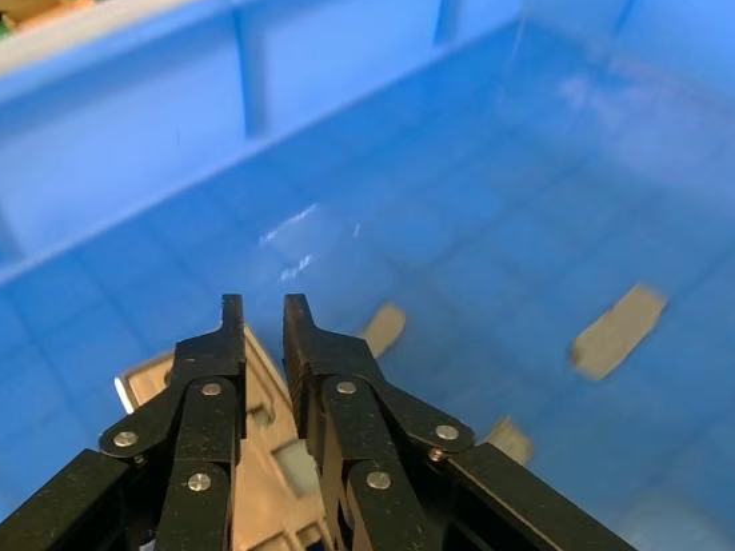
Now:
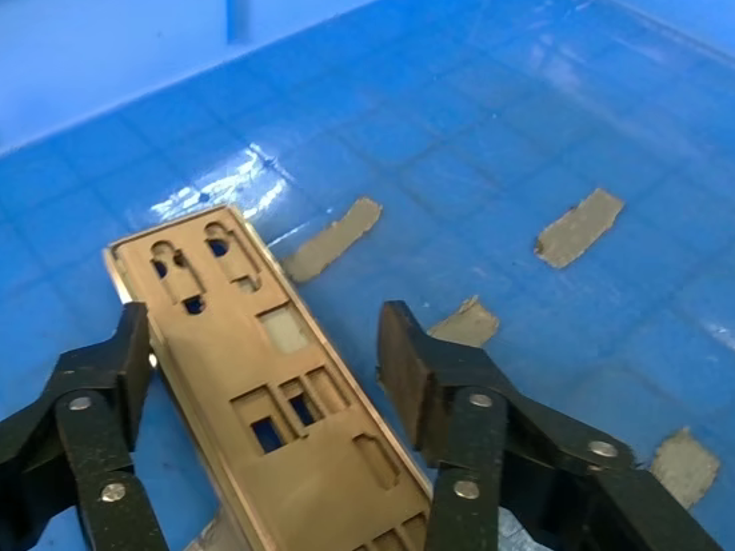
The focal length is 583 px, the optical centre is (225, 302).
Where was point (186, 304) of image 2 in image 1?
hidden
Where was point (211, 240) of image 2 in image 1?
hidden
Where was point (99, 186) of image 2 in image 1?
[119, 299]
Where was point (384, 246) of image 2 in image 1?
[409, 360]
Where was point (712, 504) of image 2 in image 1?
out of view
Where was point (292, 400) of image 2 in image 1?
[310, 549]
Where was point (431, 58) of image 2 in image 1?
[455, 138]
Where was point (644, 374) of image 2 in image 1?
[696, 507]
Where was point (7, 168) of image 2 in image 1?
[29, 283]
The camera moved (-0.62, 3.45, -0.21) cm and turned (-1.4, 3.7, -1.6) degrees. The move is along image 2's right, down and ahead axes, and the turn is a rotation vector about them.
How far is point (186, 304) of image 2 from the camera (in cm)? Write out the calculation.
Same point in image 1: hidden, so can't triangulate
Depth ≈ 17.8 cm
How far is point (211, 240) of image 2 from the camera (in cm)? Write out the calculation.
Same point in image 1: hidden, so can't triangulate
Depth ≈ 18.9 cm
